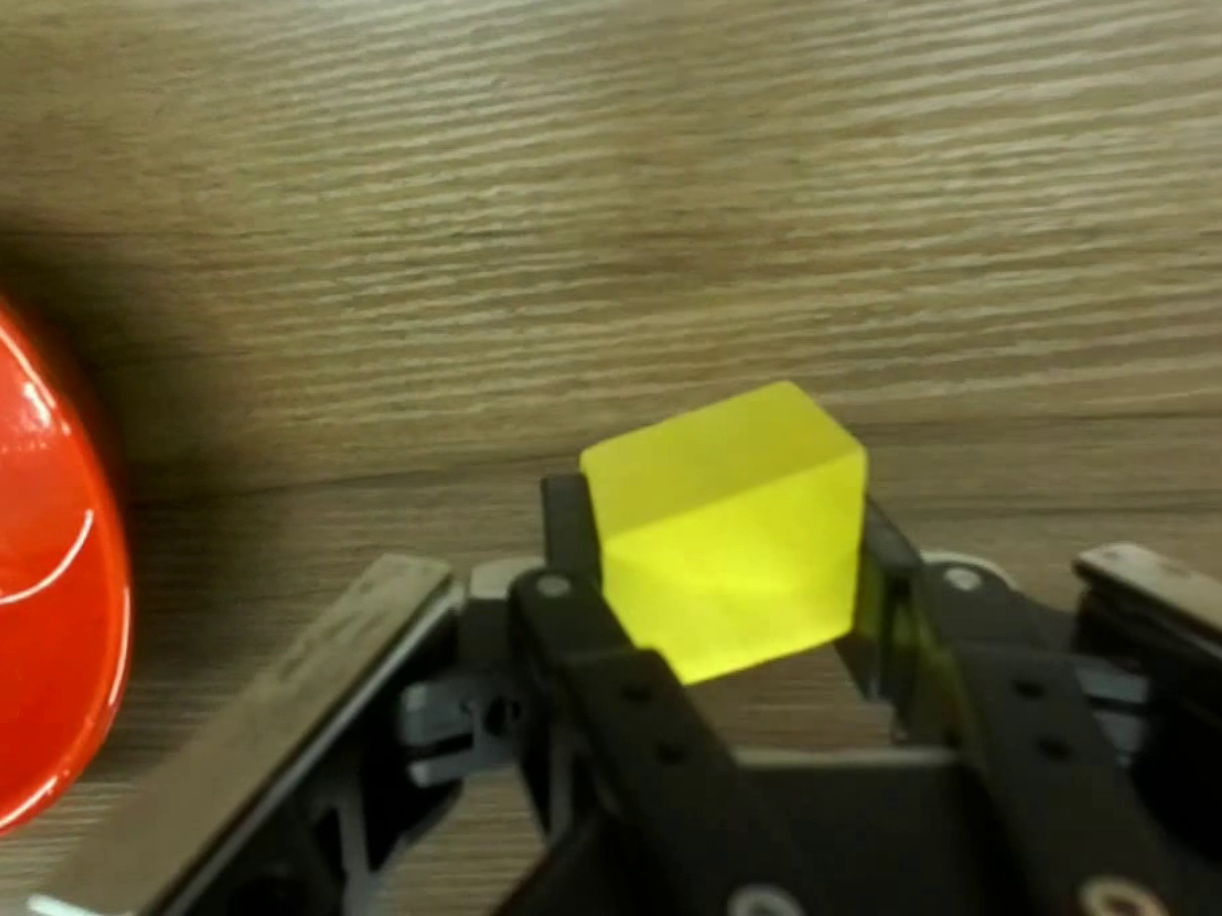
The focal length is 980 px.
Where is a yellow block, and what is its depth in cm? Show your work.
Location: (727, 488)
Opposite edges: (700, 411), (775, 656)
Apparent span = √((775 − 700)² + (656 − 411)²) = 256 px
Physical span ≈ 3.9 cm
Depth = focal length × physical span / apparent span = 980 × 3.9 / 256 = 14.9 cm
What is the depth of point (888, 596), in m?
0.134
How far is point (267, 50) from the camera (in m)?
0.202
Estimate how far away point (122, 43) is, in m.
0.205
